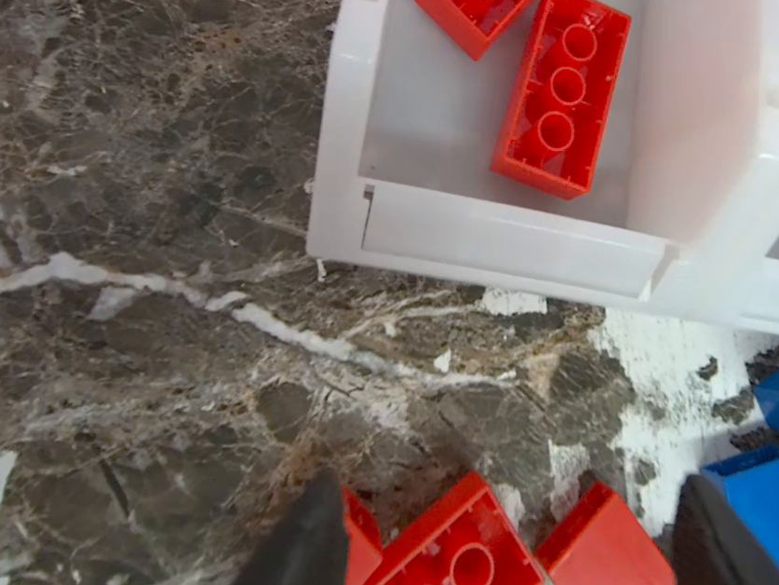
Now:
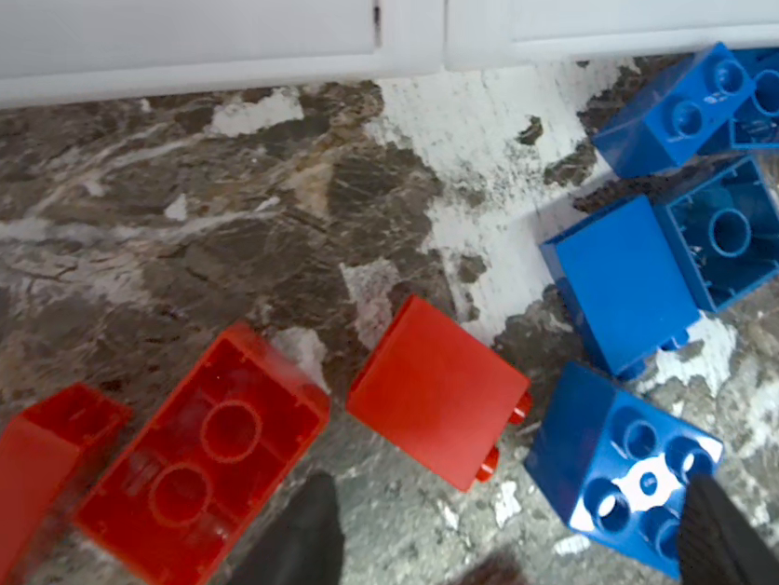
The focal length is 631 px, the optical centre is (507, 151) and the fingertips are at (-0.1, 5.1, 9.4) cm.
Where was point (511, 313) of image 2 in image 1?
[667, 520]
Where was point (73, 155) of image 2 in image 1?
[382, 298]
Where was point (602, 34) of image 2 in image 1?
out of view
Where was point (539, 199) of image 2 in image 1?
[705, 428]
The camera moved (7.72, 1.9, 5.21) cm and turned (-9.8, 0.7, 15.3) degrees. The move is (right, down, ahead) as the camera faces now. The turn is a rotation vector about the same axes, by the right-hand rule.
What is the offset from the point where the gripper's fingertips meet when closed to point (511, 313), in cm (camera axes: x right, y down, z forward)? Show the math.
Match in image 1: (667, 520)
Lens distortion: small
Without the rotation = (667, 520) rotated by (9.8, -0.7, -15.3) degrees = (719, 339)
Parallax in x = 719 - 511 = 208 px
Pixels from centre = 719 - 507 = 212 px
Depth = (focal length * move right - pixels from centre * move ahead) / parallax = (631 * 7.72 - 212 * 5.21) / 208 = (4871.32 - 1104.52) / 208 = 3766.8 / 208 = 18.1 cm
Right of the camera: about 0.1 cm
Down from the camera: about 4.3 cm
Offset = (right, down, depth) - fingertips = (0.1, 4.3, 18.1) - (-0.1, 5.1, 9.4) = (0.2, -0.8, 8.7) cm
Between the fingers? no
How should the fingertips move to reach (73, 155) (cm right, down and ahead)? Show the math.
Match in image 1: (382, 298)
Lens distortion: small
Without the rotation = (382, 298) rotated by (9.8, -0.7, -15.3) degrees = (406, 217)
Parallax in x = 406 - 73 = 333 px
Pixels from centre = 406 - 507 = -101 px
Depth = (focal length * move right - pixels from centre * move ahead) / parallax = (631 * 7.72 - (-101) * 5.21) / 333 = (4871.32 - (-526.21)) / 333 = 5397.53 / 333 = 16.2 cm
Right of the camera = (x - centre x) * depth / focal length = (73 - 507) * 16.2 / 631 = -11.1 cm
Down from the camera = (y - centre y) * depth / focal length = (155 - 151) * 16.2 / 631 = 0.1 cm
Offset = (right, down, depth) - fingertips = (-11.1, 0.1, 16.2) - (-0.1, 5.1, 9.4) = (-11.0, -5.0, 6.8) cm
Between the fingers? no
